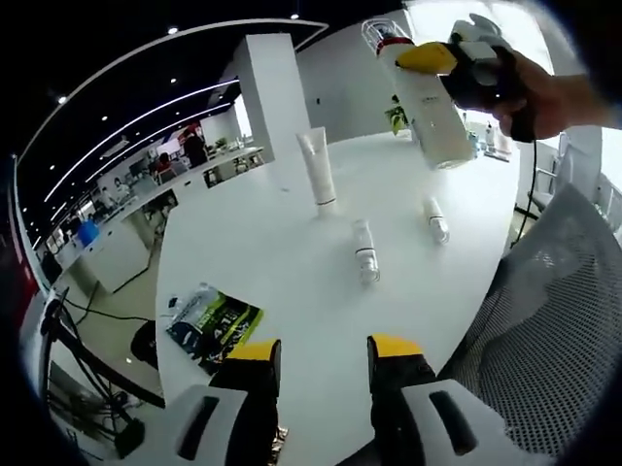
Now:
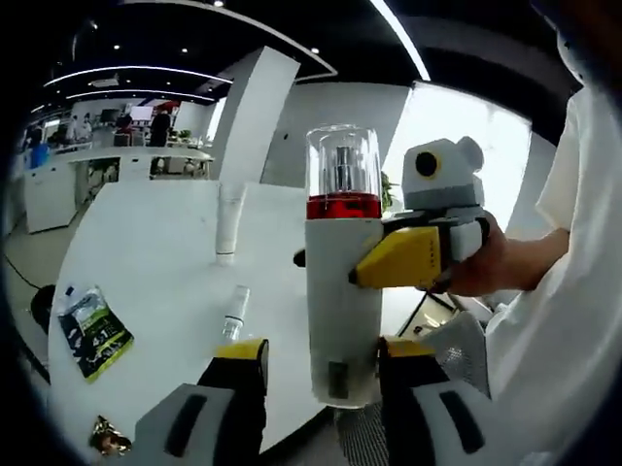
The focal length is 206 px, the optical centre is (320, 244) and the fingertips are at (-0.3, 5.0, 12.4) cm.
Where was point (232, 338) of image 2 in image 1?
[371, 268]
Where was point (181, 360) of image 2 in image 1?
[325, 310]
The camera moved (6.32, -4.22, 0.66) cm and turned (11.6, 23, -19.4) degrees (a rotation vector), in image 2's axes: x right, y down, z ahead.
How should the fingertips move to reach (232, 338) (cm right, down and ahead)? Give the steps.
Same point in image 1: (371, 268)
Lens distortion: too large to triangulate
Depth ≈ 23.8 cm
Right of the camera ≈ -11.8 cm
Down from the camera ≈ 12.6 cm
Offset = (right, down, depth) − fingertips = (-11.8, 12.6, 23.8) − (-0.3, 5.0, 12.4) = (-11.5, 7.6, 11.4) cm
Would the fingertips close on that exact spot? no
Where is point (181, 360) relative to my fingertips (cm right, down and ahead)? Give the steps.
Same point in image 1: (325, 310)
Lens distortion: too large to triangulate
Depth ≈ 18.8 cm
Right of the camera ≈ -18.0 cm
Down from the camera ≈ 15.0 cm
Offset = (right, down, depth) − fingertips = (-18.0, 15.0, 18.8) − (-0.3, 5.0, 12.4) = (-17.7, 10.0, 6.4) cm
Would the fingertips close on that exact spot? no
